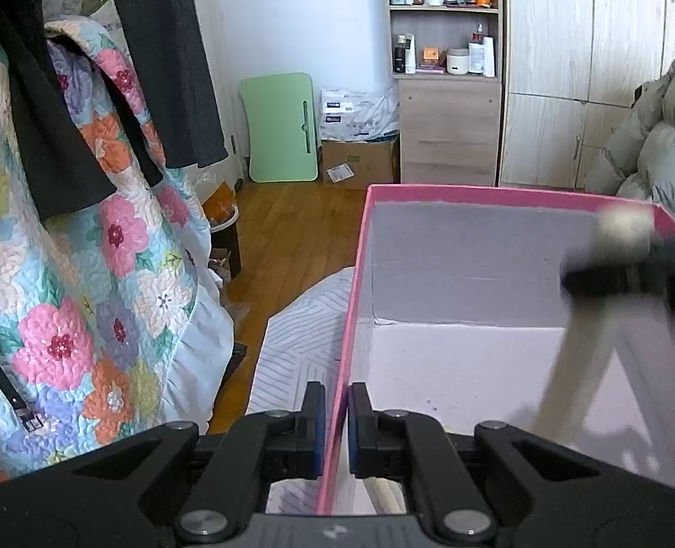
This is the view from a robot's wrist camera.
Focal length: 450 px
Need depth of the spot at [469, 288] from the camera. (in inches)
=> Approximately 12.0 in.
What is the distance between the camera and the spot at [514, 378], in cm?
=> Looks like 27.9 cm.
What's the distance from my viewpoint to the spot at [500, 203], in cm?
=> Roughly 26.6 cm from the viewpoint.
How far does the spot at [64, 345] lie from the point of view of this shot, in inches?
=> It's about 24.3 in away.
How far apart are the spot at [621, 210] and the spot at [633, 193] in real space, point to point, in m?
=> Just about 0.946 m.
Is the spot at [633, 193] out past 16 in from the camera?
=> Yes.
